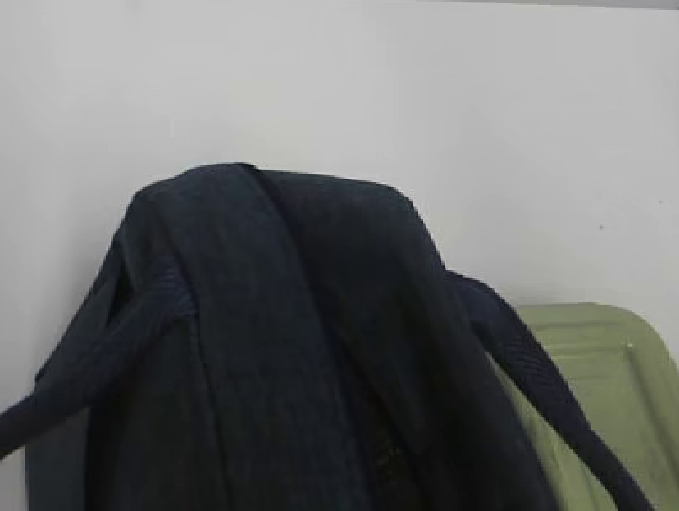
more distant of the surface at (406, 383) / the surface at (652, 280)	surface at (652, 280)
sensor-to-surface at (560, 31) distance (centimeters)	57
relative depth the surface at (39, 19) wrt the surface at (120, 441) (centimeters)	28
camera-to-surface at (122, 108) distance (centimeters)	47
est. distance the surface at (406, 383) to the surface at (39, 19) (centimeters)	38
estimated depth of the surface at (565, 201) (centimeters)	49
line length the surface at (652, 280) to the surface at (560, 31) (centimeters)	19
direct distance the surface at (122, 108)–the surface at (565, 201) (centimeters)	26
